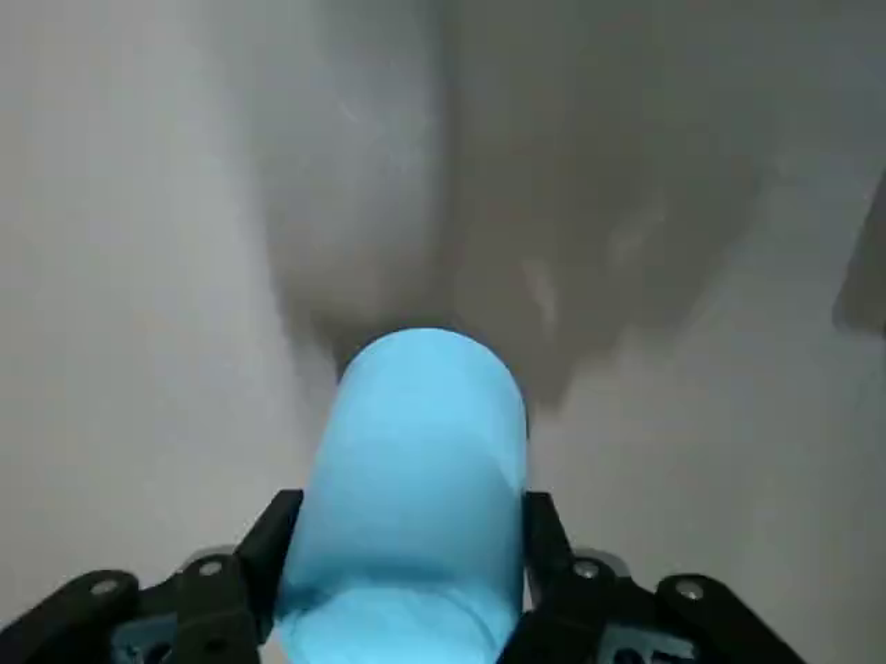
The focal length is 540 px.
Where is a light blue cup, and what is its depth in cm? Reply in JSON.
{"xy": [404, 570], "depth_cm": 10.6}
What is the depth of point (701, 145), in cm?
15.2
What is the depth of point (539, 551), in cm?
11.5
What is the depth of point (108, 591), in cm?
9.7
